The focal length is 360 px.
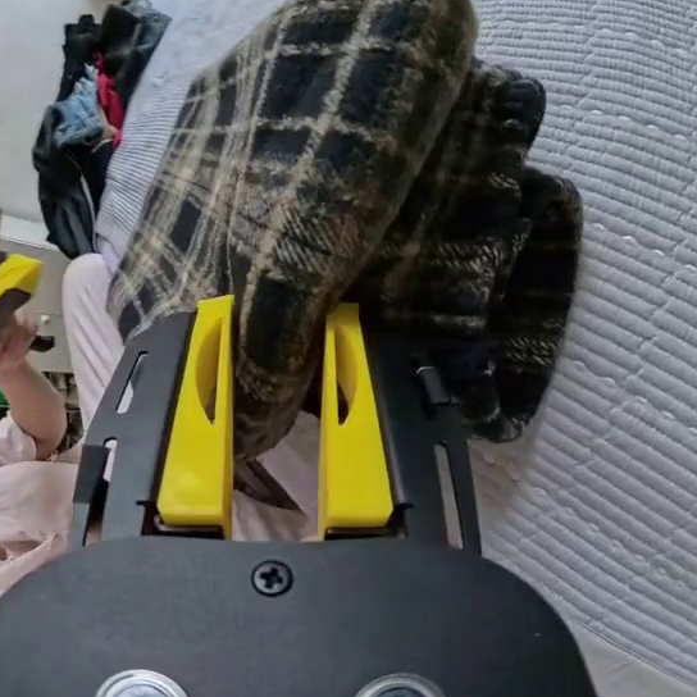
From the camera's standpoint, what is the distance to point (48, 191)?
0.506 metres

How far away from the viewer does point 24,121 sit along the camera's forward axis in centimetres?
84.4

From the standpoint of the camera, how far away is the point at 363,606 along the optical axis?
0.047 metres

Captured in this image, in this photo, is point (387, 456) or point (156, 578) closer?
point (156, 578)

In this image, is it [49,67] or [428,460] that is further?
[49,67]

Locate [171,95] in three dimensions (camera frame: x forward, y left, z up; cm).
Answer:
(42.8, 27.1, 40.2)

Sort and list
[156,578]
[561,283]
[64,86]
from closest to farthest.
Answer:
[156,578] < [561,283] < [64,86]

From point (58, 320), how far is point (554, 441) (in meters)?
1.564

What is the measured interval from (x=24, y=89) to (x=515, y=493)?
183.8 centimetres

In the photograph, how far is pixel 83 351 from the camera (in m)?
0.472

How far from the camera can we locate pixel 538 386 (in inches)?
6.15

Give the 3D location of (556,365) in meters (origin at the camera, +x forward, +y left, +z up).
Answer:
(0.156, -0.098, -0.010)

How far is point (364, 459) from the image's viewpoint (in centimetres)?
7.4

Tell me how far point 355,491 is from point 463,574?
1.02 inches

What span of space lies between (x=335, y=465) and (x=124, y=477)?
4.2 centimetres

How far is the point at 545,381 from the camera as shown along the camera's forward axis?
0.512 ft

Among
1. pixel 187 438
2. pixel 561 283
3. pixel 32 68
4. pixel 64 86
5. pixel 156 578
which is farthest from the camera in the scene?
pixel 32 68

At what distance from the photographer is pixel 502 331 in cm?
15.9

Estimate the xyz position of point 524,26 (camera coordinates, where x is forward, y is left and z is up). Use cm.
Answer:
(15.2, -12.2, 18.8)

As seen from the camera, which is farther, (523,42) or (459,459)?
(523,42)

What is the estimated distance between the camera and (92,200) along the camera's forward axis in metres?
0.556

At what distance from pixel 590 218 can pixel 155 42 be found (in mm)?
891
